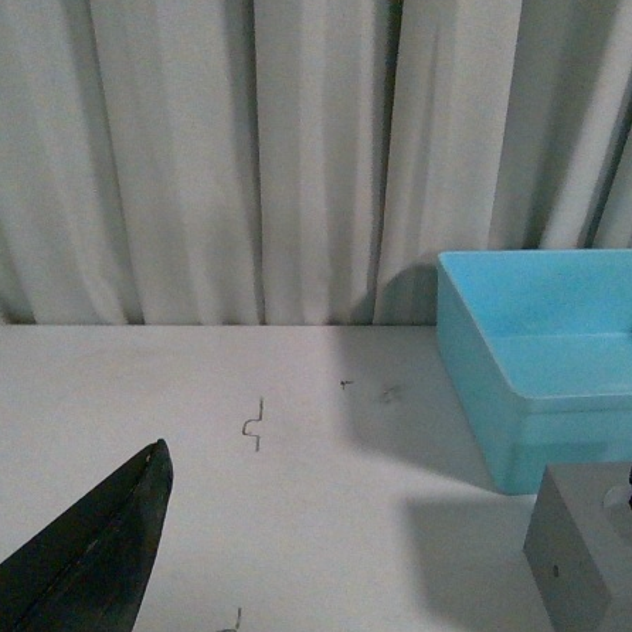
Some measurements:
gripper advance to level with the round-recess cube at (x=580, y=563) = 12.1 cm.
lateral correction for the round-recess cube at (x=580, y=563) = Right.
